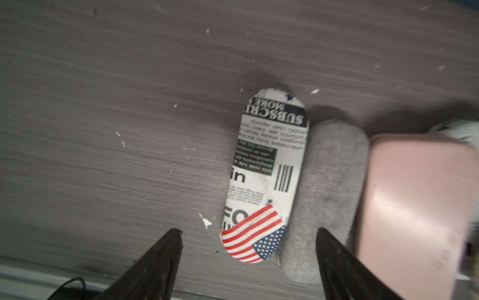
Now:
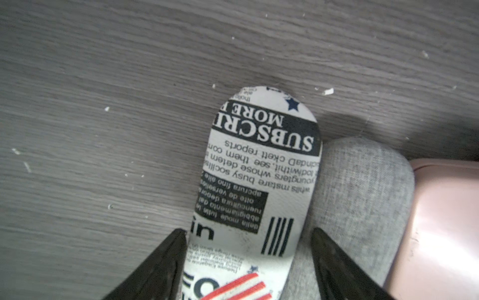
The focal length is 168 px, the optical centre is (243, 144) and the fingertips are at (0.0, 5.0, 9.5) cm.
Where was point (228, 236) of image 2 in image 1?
[254, 179]
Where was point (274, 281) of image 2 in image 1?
[283, 210]
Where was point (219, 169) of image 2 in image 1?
[248, 137]
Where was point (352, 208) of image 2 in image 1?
[331, 162]
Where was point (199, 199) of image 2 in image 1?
[236, 157]
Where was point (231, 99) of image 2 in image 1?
[253, 96]
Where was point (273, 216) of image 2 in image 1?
[280, 164]
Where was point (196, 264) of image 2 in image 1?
[233, 200]
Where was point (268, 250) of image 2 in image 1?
[278, 187]
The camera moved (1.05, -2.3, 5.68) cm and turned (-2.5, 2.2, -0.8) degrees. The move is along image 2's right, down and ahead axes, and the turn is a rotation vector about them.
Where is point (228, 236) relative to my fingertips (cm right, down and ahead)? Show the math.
Match in image 1: (254, 179)
Lens distortion: small
Corrected for the turn = (254, 179) rotated by (2.5, -2.2, 0.8) degrees = (247, 171)
Shift in y = 171 - 236 = -65 px
Pixels from centre = 171 - 144 = 27 px
Depth = (focal length * move down - pixels from centre * move ahead) / shift = (168 * (-2.3) - 27 * 5.68) / (-65) = (-386.4 - 153.36) / (-65) = -539.76 / (-65) = 8.3 cm
Right of the camera: about -0.7 cm
Down from the camera: about 4.3 cm
From the fingertips = (right, down, depth) - fingertips = (-0.7, 4.3, 8.3) - (0.0, 5.0, 9.5) = (-0.7, -0.7, -1.2) cm
Is that point where the fingertips would close? maybe
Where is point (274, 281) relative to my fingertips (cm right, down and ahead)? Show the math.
Match in image 1: (283, 210)
Lens distortion: small
Corrected for the turn = (283, 210) rotated by (2.5, -2.2, 0.8) degrees = (275, 202)
Shift in y = 202 - 281 = -79 px
Pixels from centre = 202 - 144 = 58 px
Depth = (focal length * move down - pixels from centre * move ahead) / shift = (168 * (-2.3) - 58 * 5.68) / (-79) = (-386.4 - 329.44) / (-79) = -715.84 / (-79) = 9.1 cm
Right of the camera: about 1.6 cm
Down from the camera: about 6.9 cm
From the fingertips = (right, down, depth) - fingertips = (1.6, 6.9, 9.1) - (0.0, 5.0, 9.5) = (1.6, 1.9, -0.4) cm
Is that point where the fingertips would close? maybe
